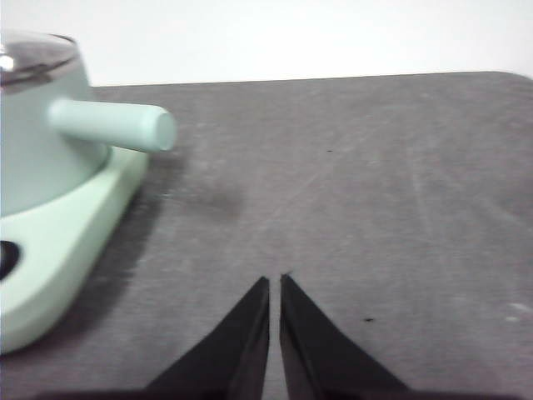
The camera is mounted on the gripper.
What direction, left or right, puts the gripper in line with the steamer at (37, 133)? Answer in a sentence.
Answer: For the steamer at (37, 133), it's left.
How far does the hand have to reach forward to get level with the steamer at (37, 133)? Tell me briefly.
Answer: Still 15.1 cm.
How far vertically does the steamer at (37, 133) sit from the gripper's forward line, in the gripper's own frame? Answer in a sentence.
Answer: That's 2.1 cm up, gripper frame.
